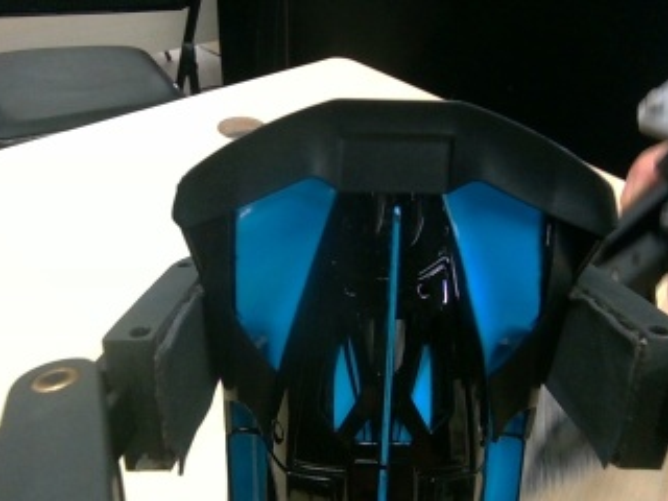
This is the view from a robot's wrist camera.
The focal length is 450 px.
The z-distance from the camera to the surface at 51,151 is 37.5 cm.
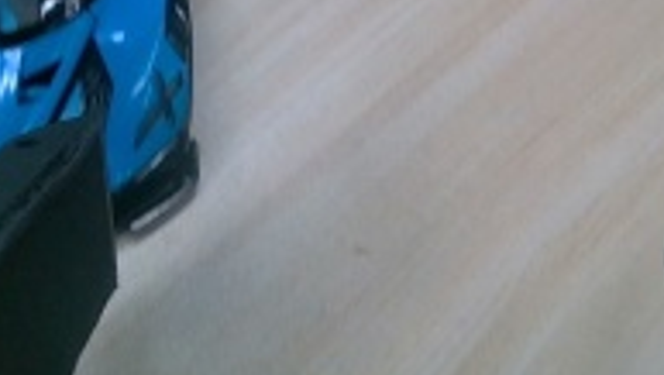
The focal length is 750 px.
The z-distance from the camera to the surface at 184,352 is 13.5 cm.
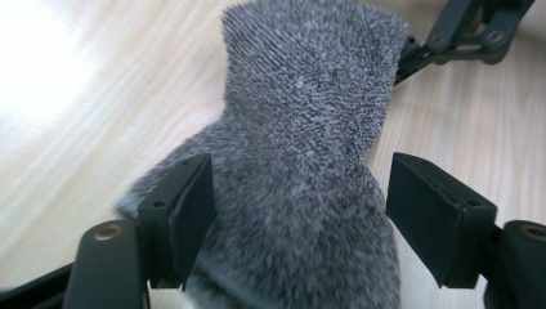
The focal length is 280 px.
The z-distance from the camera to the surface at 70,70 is 16.8 cm.
